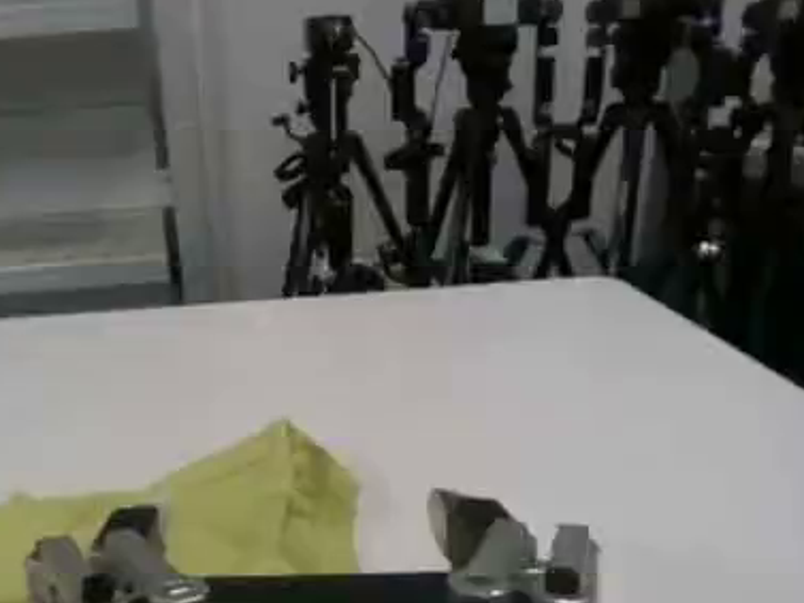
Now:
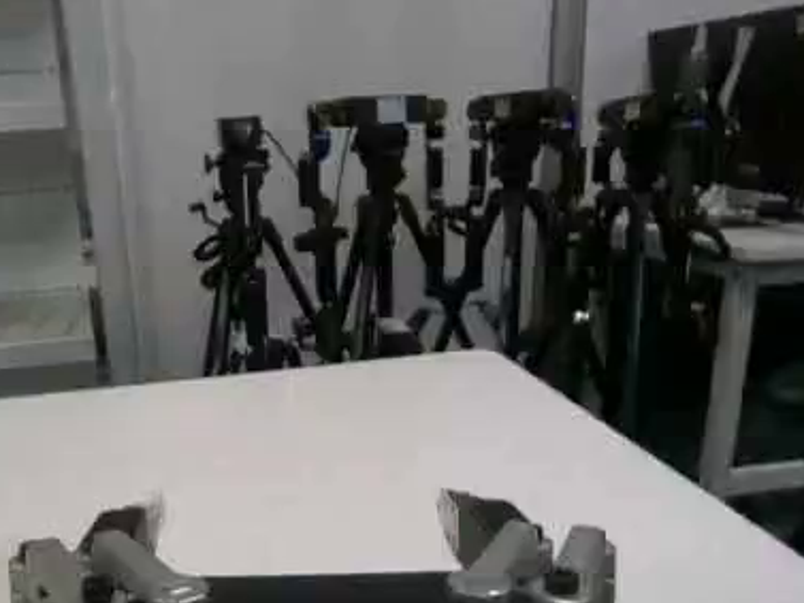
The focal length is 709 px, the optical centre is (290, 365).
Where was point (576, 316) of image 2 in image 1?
[702, 248]
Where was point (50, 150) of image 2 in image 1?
[125, 58]
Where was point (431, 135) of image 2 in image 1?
[543, 40]
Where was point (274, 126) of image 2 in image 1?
[366, 30]
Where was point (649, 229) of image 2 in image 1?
[796, 152]
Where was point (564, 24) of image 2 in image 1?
out of view
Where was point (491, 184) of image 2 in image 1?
[609, 97]
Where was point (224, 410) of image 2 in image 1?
[301, 336]
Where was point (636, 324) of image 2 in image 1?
[769, 261]
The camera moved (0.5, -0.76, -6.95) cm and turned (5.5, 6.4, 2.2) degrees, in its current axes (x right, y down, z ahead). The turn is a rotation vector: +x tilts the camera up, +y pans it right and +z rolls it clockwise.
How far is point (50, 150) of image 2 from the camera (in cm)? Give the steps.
Match in image 1: (125, 58)
Lens distortion: small
Without the rotation = (125, 58) rotated by (-5.5, -6.4, -2.2) degrees = (36, 135)
Shift in y = 135 - 150 = -15 px
Pixels from centre = 135 - 365 = -230 px
Depth = (focal length * move down - pixels from centre * move ahead) / shift = (709 * (-0.76) - (-230) * (-6.95)) / (-15) = (-538.84 - 1598.5) / (-15) = -2137.34 / (-15) = 142.5 cm
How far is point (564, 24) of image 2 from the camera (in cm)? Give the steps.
Match in image 1: out of view, so can't triangulate
Estimated depth ~ 168.9 cm
